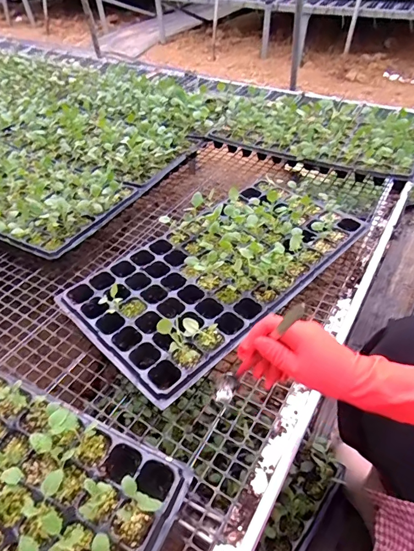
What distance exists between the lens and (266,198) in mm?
783

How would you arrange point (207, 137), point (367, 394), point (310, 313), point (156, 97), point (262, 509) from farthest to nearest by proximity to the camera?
1. point (156, 97)
2. point (207, 137)
3. point (310, 313)
4. point (262, 509)
5. point (367, 394)

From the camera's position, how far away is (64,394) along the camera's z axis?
1.840ft

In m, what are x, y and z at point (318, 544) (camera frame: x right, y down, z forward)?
(0.208, 0.501, 0.732)

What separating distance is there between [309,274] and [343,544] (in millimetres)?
529

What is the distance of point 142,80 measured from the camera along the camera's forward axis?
125.2 centimetres

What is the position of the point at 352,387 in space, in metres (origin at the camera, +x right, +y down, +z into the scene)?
(0.143, 0.110, 0.384)

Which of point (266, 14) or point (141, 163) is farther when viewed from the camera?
point (266, 14)

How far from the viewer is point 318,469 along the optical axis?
0.783m

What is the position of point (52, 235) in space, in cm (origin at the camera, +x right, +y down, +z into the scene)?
(-29.6, -7.7, 75.0)

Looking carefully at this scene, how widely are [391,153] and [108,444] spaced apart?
0.846 metres

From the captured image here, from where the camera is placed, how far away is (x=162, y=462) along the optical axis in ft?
1.473

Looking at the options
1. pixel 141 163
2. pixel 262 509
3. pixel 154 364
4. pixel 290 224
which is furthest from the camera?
pixel 141 163

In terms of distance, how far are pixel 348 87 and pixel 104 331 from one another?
233.7 cm

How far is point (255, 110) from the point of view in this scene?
3.516ft

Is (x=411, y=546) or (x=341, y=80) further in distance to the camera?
(x=341, y=80)

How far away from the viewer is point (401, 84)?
237.3 cm

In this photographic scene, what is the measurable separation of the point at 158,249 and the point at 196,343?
22.5 centimetres

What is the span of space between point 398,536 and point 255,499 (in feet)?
0.751

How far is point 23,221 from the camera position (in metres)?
0.772

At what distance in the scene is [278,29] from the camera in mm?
2375

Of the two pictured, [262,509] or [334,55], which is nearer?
[262,509]

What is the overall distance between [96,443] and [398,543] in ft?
1.369
